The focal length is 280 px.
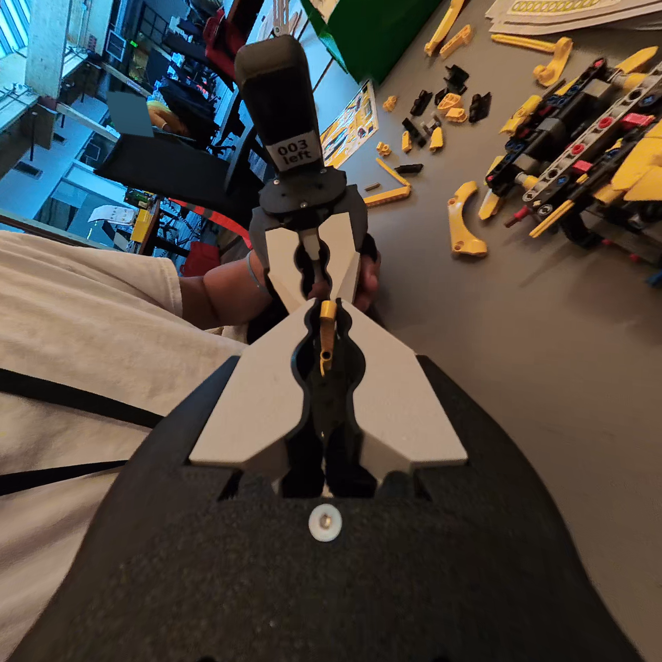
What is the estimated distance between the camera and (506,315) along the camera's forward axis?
0.200 meters

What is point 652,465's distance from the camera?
13.5 cm

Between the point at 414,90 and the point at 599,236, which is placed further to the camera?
the point at 414,90

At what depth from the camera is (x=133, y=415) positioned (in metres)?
0.239

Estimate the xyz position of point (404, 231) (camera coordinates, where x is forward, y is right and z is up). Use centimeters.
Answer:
(29.3, 7.8, 10.5)

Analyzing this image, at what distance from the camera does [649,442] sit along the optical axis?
0.453ft

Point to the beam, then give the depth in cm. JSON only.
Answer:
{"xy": [327, 333], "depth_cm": 14.0}

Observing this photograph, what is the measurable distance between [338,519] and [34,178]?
7.341 meters

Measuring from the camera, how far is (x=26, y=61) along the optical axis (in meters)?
4.293

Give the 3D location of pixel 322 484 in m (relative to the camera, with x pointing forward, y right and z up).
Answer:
(0.267, -0.008, -0.147)

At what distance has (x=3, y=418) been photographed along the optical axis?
196 mm

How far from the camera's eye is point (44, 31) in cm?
415.6

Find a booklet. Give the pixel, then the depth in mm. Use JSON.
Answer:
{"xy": [573, 14], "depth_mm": 212}

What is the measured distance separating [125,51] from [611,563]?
297.01 inches

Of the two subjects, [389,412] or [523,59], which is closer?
[389,412]

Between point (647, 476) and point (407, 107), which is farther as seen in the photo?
point (407, 107)

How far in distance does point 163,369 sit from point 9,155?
716.4 cm

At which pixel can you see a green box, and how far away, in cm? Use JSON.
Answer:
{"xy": [365, 32], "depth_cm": 34.3}

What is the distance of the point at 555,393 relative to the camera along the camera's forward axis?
0.555 ft

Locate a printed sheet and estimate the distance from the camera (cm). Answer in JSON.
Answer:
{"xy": [352, 121], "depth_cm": 42.4}

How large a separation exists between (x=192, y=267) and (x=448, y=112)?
308.1cm
